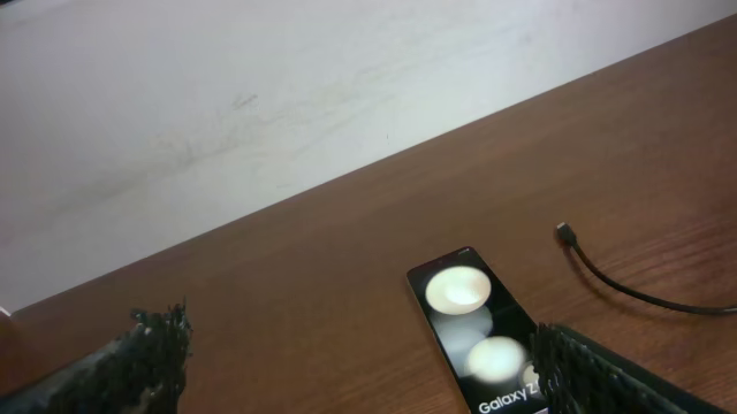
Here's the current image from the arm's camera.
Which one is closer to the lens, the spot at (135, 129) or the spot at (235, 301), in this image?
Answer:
The spot at (235, 301)
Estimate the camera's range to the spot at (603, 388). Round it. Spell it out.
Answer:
Seven centimetres
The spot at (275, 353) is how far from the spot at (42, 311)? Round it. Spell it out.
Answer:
Fifty centimetres
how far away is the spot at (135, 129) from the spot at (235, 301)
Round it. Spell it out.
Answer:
Thirty-one centimetres
